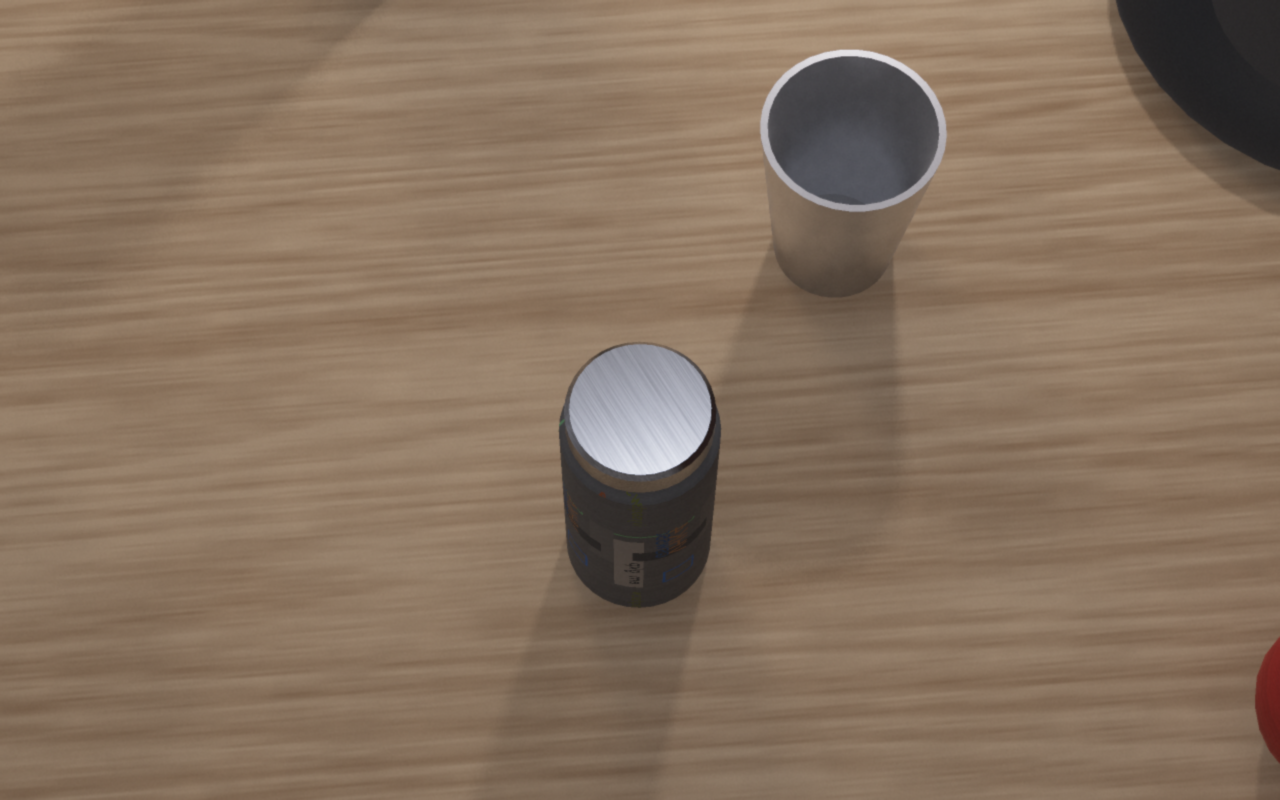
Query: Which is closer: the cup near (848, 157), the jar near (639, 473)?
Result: the jar
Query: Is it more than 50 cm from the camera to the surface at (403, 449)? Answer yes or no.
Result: yes
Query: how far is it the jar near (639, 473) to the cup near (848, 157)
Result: around 24.7 cm
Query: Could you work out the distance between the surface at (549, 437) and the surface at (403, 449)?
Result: around 6.4 cm
